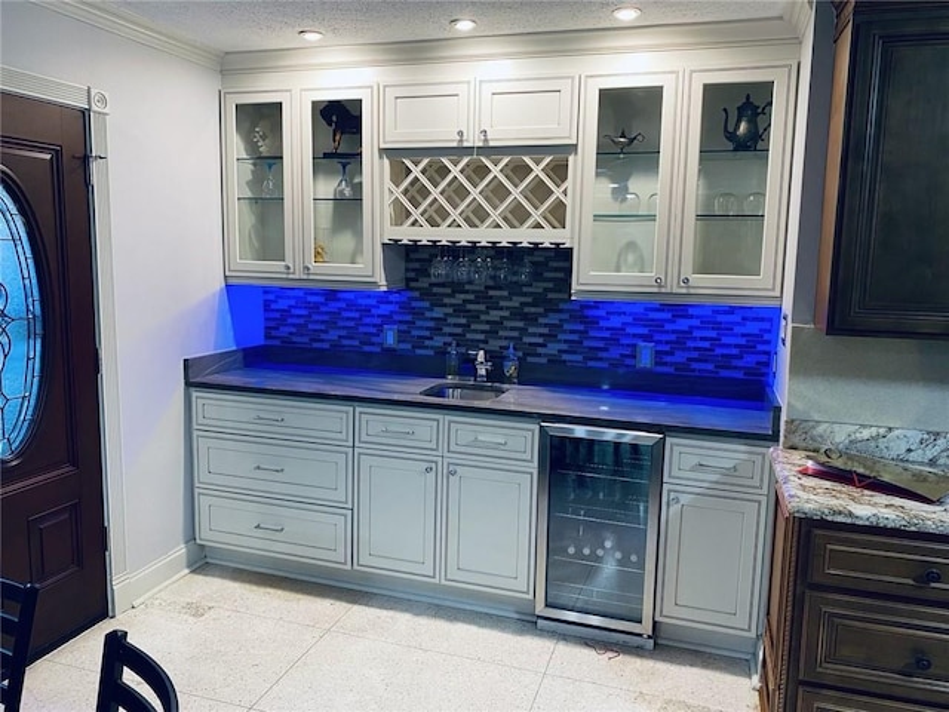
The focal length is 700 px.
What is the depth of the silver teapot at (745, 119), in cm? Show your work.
Endpoints: (746, 93), (746, 151)
Actual span ≈ 23.3 cm
Span in pixels = 151 - 93 = 58 px
Depth = focal length * actual span / span in pixels = 700 * 23.3 / 58 = 281.2 cm
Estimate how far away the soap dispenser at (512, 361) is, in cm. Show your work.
Endpoints: (511, 343), (511, 383)
Actual span ≈ 19.9 cm
Span in pixels = 383 - 343 = 40 px
Depth = focal length * actual span / span in pixels = 700 * 19.9 / 40 = 348.2 cm
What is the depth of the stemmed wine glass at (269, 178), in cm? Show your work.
Endpoints: (268, 160), (269, 197)
Actual span ≈ 18.4 cm
Span in pixels = sqrt((269 - 268)^2 + (197 - 160)^2) = 37 px
Depth = focal length * actual span / span in pixels = 700 * 18.4 / 37 = 348.1 cm
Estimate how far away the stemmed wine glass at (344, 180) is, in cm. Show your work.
Endpoints: (343, 160), (343, 199)
Actual span ≈ 18.4 cm
Span in pixels = 199 - 160 = 39 px
Depth = focal length * actual span / span in pixels = 700 * 18.4 / 39 = 330.3 cm
